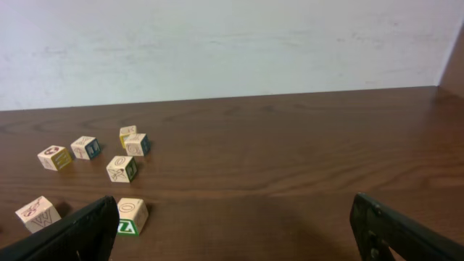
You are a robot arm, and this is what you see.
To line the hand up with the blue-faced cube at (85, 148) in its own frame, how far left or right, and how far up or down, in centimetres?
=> left: 24.6 centimetres; down: 12.4 centimetres
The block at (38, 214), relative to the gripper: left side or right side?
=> left
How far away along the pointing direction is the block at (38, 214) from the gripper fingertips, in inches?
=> about 5.4 inches
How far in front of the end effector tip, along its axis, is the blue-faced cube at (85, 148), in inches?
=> about 10.8 inches
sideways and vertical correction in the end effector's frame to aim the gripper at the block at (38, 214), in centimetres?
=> left: 23.0 centimetres; down: 13.6 centimetres
